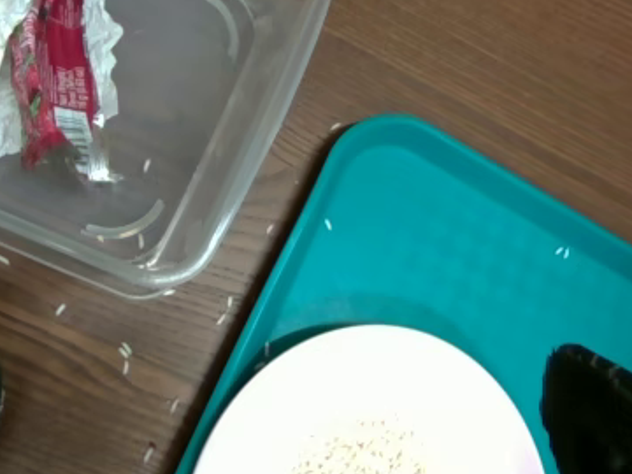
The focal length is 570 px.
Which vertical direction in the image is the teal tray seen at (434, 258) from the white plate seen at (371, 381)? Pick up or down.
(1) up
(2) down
(1) up
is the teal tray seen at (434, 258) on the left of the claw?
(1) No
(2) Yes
(1) No
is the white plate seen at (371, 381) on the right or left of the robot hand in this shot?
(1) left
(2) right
(2) right
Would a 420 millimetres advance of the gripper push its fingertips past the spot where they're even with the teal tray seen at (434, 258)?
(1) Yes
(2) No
(1) Yes
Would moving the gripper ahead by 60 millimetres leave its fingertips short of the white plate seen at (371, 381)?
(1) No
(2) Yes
(2) Yes
